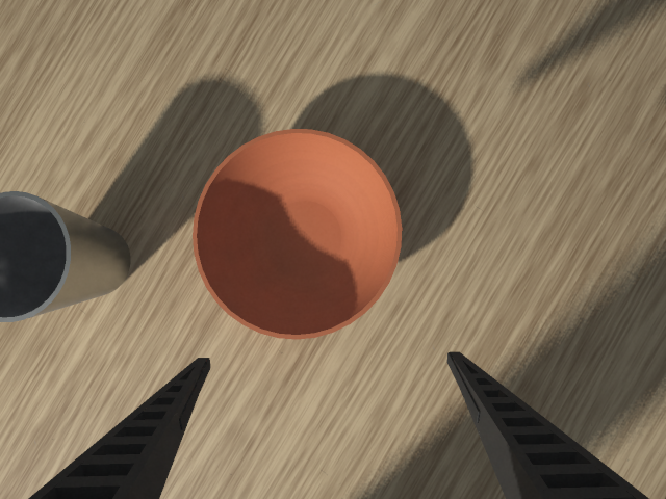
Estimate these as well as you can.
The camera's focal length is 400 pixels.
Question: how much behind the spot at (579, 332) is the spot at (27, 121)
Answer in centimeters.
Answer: 5.1 cm.

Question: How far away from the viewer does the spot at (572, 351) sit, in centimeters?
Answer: 28.6 cm.

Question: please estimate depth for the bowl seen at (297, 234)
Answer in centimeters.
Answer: 30.6 cm.

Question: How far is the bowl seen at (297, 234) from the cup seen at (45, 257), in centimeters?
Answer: 19.3 cm.

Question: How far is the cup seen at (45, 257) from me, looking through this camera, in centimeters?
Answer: 30.5 cm.

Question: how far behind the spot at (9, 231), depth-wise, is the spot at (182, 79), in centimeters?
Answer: 5.3 cm.

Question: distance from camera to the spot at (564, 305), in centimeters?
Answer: 28.9 cm.

